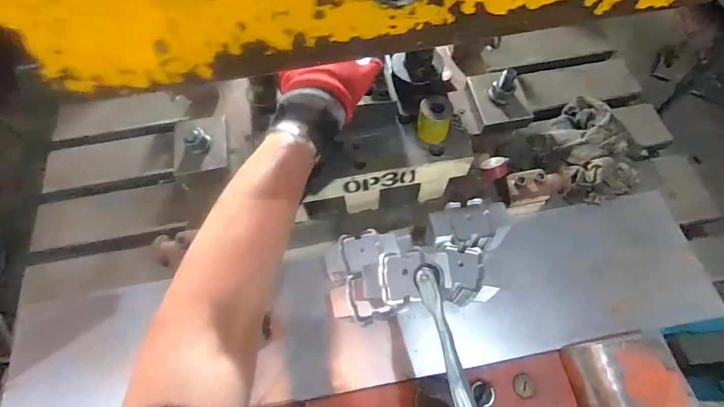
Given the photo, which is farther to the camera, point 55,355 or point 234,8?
point 55,355

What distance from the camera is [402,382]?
505 millimetres

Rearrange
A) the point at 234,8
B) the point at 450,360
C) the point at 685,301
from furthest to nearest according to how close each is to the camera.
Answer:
the point at 685,301 > the point at 450,360 > the point at 234,8

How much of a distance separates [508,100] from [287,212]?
1.411 ft

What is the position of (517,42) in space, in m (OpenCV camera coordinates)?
(0.305, -0.316, 0.741)

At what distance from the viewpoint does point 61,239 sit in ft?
1.954

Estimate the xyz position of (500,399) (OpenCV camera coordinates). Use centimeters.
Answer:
(18.4, 26.0, 50.2)

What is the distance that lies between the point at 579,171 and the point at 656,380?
296 millimetres

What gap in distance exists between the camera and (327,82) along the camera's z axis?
1.185 ft

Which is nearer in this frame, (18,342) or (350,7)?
(350,7)

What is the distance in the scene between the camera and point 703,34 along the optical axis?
152.2cm

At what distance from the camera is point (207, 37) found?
137 millimetres

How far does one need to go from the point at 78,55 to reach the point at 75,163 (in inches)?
28.75

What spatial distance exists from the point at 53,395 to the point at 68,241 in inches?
8.75

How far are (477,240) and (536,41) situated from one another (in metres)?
0.489

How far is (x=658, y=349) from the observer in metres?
0.479

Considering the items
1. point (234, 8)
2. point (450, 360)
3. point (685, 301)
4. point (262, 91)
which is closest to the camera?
point (234, 8)

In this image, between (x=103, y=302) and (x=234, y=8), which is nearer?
(x=234, y=8)

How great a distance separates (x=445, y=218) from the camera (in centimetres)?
50.2

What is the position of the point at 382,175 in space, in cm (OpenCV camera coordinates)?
(2.6, -3.7, 49.3)

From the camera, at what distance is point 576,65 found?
2.475 feet

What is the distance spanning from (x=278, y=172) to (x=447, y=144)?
25.5cm

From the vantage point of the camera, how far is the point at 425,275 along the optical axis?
385 mm
